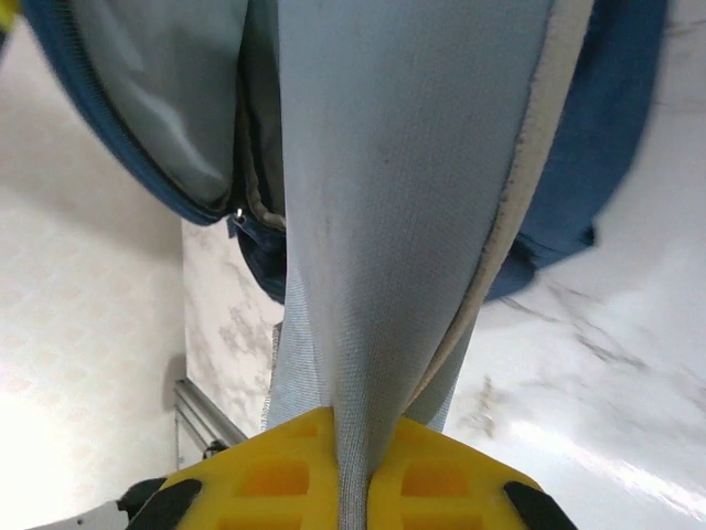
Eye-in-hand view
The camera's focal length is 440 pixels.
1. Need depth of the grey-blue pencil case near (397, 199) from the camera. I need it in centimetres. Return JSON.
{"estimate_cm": 6.9}
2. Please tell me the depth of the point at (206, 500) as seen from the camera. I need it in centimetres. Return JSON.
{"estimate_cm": 5.9}
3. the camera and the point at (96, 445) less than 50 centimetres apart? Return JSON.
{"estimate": false}
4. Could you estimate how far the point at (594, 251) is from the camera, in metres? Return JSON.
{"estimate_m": 0.188}
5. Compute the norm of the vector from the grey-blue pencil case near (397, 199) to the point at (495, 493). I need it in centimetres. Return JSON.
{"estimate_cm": 4.5}
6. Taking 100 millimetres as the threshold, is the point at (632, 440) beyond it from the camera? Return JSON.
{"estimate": true}
